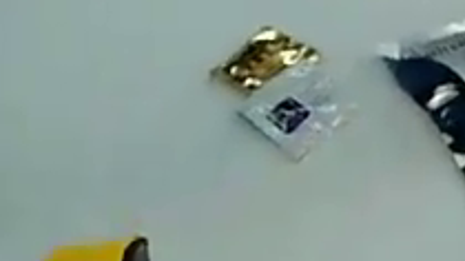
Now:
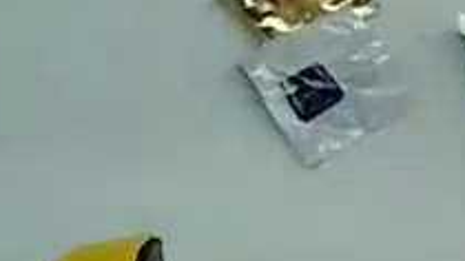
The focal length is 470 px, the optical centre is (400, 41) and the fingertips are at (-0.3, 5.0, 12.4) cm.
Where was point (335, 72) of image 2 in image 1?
[302, 100]
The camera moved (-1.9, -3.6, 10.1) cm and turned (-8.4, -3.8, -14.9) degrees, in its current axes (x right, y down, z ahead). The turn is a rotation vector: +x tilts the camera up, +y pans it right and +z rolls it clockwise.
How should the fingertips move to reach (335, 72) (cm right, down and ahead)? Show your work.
Match in image 1: (302, 100)
Lens distortion: small
Without the rotation = (302, 100) rotated by (8.4, 3.8, 14.9) degrees = (331, 9)
Parallax in y = 9 − 72 = -63 px
Pixels from centre = 9 − 41 = -32 px
Depth = (focal length × move down − pixels from centre × move ahead) ÷ parallax = (470 × (-3.6) − (-32) × 10.1) ÷ (-63) = (-1692 − (-323.2)) ÷ (-63) = -1368.8 ÷ (-63) = 21.7 cm
Right of the camera = (x − centre x) × depth ÷ focal length = (335 − 400) × 21.7 ÷ 470 = -3.0 cm
Down from the camera = (y − centre y) × depth ÷ focal length = (72 − 41) × 21.7 ÷ 470 = 1.4 cm
From the fingertips = (right, down, depth) − fingertips = (-3.0, 1.4, 21.7) − (-0.3, 5.0, 12.4) = (-2.7, -3.6, 9.3) cm
If I closed now, would that point be between the fingertips? no
